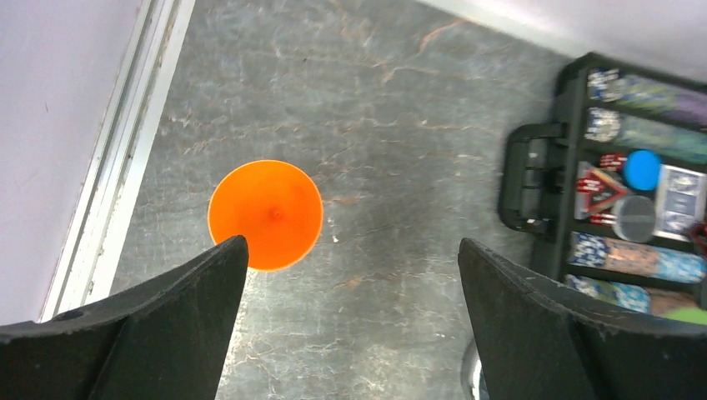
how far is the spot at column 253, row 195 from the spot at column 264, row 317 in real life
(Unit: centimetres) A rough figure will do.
They're about 20cm apart.

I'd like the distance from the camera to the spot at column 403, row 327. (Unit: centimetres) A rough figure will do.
The camera is 45cm from the spot at column 403, row 327.

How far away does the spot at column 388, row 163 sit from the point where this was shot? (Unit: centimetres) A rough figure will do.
Somewhere near 45cm.

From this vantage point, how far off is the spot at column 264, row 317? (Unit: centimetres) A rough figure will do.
It's roughly 42cm from the lens.

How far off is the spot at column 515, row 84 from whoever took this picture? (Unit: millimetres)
481mm, roughly.

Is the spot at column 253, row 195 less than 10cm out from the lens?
no

